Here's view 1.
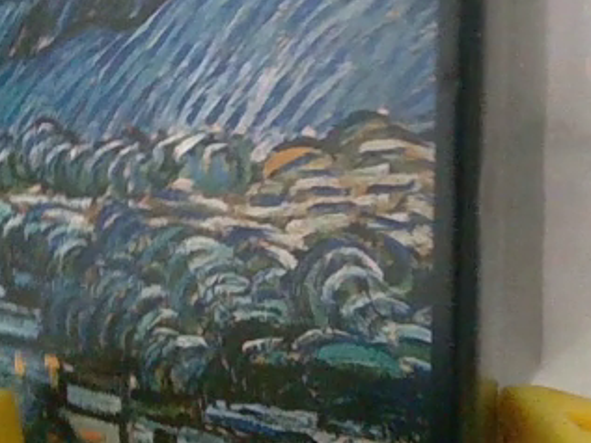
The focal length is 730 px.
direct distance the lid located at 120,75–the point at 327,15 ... 2.7 centimeters
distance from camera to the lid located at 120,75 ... 8.5 centimeters
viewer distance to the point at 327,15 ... 7.4 centimeters
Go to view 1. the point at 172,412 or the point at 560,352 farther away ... the point at 560,352
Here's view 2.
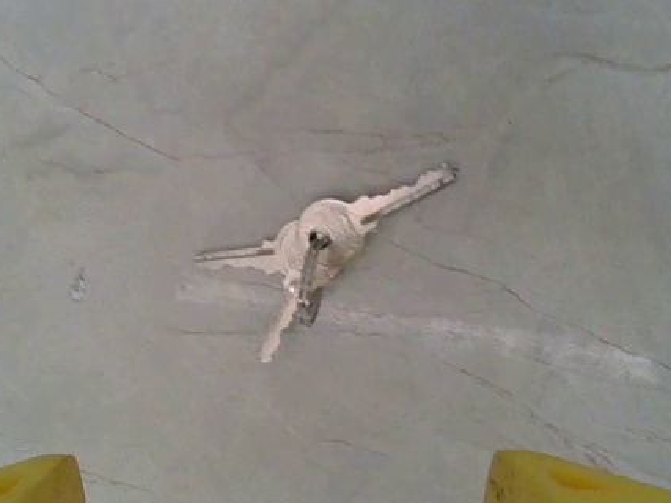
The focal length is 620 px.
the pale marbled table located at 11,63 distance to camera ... 15.7 centimeters
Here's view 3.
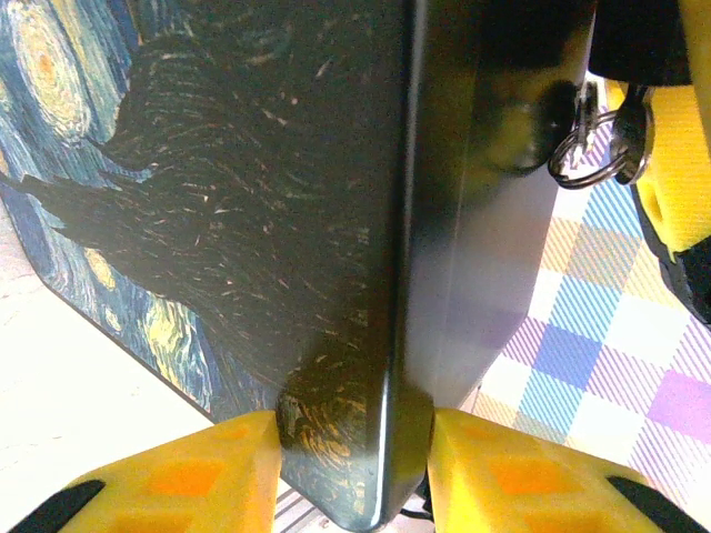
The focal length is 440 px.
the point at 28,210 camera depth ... 15.5 centimeters
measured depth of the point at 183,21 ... 6.6 centimeters
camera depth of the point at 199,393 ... 11.9 centimeters
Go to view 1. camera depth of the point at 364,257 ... 7.7 centimeters
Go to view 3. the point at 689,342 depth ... 61.7 centimeters
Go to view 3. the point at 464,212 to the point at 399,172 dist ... 2.2 centimeters
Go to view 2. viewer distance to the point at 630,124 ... 12.6 centimeters
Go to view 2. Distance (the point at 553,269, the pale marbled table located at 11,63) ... 14.6 centimeters
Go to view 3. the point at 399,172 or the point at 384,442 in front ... the point at 399,172
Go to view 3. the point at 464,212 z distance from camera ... 7.4 centimeters
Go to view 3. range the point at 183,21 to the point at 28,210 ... 12.8 centimeters
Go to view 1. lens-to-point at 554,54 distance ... 14.5 centimeters
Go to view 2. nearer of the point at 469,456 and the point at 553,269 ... the point at 553,269
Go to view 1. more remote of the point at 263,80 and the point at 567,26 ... the point at 567,26
